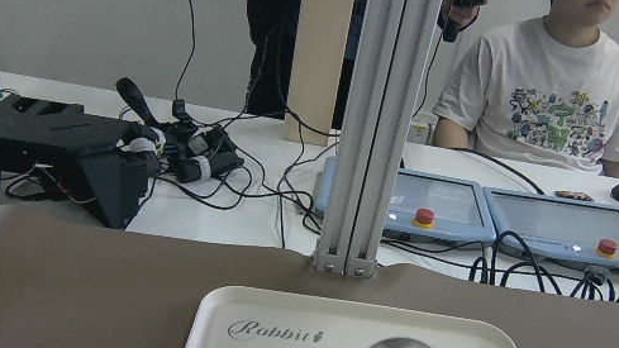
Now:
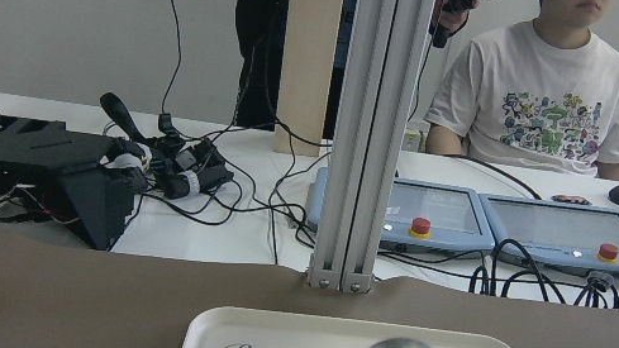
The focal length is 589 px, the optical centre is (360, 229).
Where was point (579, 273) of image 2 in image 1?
[576, 267]
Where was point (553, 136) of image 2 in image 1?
[559, 132]
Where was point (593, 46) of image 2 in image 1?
[601, 44]
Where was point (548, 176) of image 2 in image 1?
[553, 172]
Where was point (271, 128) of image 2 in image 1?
[281, 117]
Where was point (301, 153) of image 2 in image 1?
[310, 142]
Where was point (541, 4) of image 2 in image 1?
[551, 1]
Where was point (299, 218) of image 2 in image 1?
[306, 205]
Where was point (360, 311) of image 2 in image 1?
[362, 295]
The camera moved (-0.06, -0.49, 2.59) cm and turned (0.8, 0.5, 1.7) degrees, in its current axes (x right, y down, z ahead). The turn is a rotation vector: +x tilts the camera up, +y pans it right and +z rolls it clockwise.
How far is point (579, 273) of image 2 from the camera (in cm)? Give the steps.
In image 1: (576, 267)
Lens distortion: small
Corrected for the turn = (576, 267) rotated by (-0.8, -0.5, -1.7) degrees = (572, 269)
Parallax in x = 572 - 579 = -7 px, too small to triangulate
Depth ≈ 94.4 cm
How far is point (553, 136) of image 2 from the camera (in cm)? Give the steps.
In image 1: (559, 132)
Lens distortion: small
Corrected for the turn = (559, 132) rotated by (-0.8, -0.5, -1.7) degrees = (550, 135)
Parallax in x = 550 - 553 = -3 px, too small to triangulate
Depth ≈ 157.0 cm
